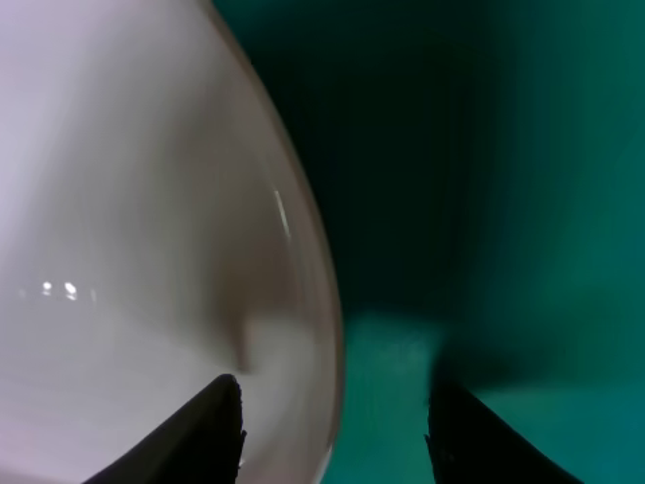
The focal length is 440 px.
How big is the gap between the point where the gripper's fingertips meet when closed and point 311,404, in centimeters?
1.3

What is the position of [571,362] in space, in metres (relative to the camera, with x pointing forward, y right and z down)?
(0.091, 0.053, 0.026)

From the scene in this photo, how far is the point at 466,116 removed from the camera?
7.9 centimetres

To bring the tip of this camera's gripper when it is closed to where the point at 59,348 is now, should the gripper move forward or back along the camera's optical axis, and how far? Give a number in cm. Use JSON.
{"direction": "forward", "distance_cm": 2.4}

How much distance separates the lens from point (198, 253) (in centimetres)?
9.8

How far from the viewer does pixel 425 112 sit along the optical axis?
8.1 cm

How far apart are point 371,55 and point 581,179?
4.4cm

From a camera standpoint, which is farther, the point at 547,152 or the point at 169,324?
the point at 169,324

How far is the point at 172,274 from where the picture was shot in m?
0.10

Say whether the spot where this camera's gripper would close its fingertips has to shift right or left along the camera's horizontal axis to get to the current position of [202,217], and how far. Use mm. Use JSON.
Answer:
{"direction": "left", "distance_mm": 28}

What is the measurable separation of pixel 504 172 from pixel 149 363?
0.09 meters

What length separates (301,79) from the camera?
3.30 inches

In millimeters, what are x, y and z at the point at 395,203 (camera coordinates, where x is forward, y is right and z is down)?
(88, 15, -8)

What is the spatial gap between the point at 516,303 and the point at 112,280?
9.2 cm

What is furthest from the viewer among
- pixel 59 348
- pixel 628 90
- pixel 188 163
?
pixel 59 348

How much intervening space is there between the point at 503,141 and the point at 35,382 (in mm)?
138

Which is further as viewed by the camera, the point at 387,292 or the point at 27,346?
the point at 27,346

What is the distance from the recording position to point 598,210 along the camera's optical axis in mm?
79

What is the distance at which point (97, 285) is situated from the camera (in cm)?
10.8

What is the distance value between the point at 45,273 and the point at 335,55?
0.09 meters

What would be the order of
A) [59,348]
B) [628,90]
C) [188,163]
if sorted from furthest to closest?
[59,348] → [188,163] → [628,90]

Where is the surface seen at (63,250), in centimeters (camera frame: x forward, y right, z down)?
(10.7, -6.3, 0.2)

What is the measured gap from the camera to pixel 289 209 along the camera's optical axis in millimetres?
91

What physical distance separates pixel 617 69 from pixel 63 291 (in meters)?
0.13

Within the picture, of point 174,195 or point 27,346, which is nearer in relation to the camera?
point 174,195

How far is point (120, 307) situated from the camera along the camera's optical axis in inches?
4.25

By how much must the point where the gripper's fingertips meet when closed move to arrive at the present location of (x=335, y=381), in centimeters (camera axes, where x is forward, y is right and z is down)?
(0.9, 0.1, -0.1)
